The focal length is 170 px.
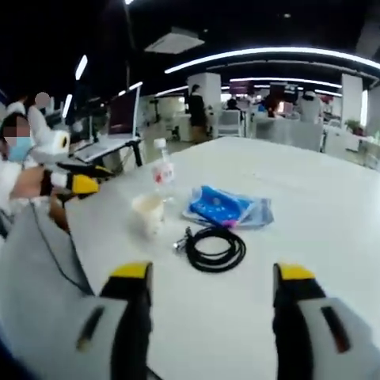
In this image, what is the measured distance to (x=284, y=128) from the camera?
1280 mm

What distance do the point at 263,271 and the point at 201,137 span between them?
149.82 inches

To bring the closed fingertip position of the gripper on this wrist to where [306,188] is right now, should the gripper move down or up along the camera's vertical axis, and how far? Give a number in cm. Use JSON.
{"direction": "up", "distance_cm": 6.2}

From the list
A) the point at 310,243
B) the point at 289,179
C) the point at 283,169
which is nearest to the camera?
the point at 310,243

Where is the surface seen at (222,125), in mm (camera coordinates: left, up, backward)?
(-589, 1191, -2881)

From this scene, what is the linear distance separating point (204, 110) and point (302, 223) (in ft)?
11.963

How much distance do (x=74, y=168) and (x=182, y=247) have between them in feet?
0.950

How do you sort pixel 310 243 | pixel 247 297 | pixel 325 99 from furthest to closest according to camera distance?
pixel 325 99 > pixel 310 243 > pixel 247 297

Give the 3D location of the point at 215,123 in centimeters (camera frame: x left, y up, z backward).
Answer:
(-47.0, 127.2, -297.5)

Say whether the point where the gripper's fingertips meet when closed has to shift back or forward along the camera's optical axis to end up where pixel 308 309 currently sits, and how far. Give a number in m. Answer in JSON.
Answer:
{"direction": "back", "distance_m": 0.084}

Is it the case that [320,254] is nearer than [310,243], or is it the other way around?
[320,254]

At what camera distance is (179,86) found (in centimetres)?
545.1

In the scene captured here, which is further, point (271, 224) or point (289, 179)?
point (289, 179)

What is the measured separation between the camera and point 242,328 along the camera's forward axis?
16.0 centimetres

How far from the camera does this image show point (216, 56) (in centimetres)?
332.5

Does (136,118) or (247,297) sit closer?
(247,297)

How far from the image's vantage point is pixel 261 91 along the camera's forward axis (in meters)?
4.652

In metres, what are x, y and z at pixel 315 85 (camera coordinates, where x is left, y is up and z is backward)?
(-4.053, 3.618, -3.499)

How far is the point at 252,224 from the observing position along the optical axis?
33.4 centimetres

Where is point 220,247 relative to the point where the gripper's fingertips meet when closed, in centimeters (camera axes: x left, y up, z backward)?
(-3.1, -5.6, -18.2)

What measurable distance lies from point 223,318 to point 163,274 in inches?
5.09

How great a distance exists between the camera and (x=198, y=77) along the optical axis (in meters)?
5.063

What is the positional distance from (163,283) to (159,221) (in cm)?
12.6

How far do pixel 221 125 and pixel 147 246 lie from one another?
2.952 metres

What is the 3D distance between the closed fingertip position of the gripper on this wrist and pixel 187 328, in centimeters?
15.1

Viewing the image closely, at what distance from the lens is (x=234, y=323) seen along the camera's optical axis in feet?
0.558

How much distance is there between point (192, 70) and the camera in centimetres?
487.7
